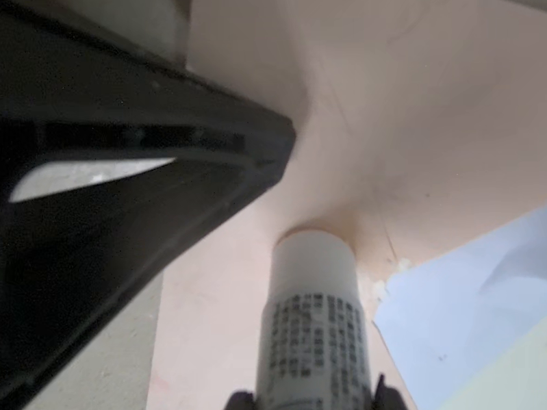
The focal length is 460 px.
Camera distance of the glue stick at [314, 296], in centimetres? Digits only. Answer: 9.8
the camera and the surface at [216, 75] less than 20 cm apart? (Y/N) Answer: Y
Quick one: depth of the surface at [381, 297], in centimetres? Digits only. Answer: 12.8
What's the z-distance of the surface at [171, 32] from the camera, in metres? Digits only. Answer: 0.099
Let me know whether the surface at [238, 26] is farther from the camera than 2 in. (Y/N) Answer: Y
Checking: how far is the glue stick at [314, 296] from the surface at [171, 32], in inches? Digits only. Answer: 2.4
